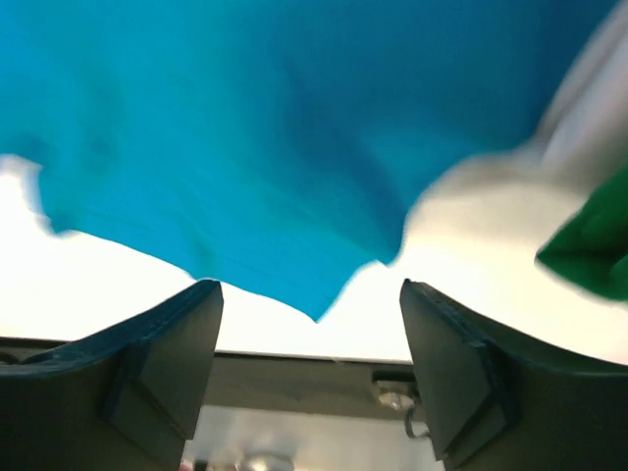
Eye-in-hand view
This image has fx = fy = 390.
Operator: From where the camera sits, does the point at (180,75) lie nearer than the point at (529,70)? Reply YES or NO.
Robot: NO.
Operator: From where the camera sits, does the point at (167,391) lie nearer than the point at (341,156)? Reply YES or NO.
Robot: YES.
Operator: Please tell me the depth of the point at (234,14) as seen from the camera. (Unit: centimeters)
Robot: The estimated depth of the point at (234,14) from the camera is 11.9 centimetres.
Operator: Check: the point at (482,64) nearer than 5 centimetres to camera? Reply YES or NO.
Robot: NO.
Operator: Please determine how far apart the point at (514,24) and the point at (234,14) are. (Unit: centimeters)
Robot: In the real scene, the point at (514,24) and the point at (234,14) are separated by 8.2 centimetres, point to point.
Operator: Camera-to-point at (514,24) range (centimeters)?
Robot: The point at (514,24) has a depth from the camera of 10.7 centimetres.
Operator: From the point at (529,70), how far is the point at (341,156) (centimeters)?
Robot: The point at (529,70) and the point at (341,156) sit about 6.8 centimetres from each other.
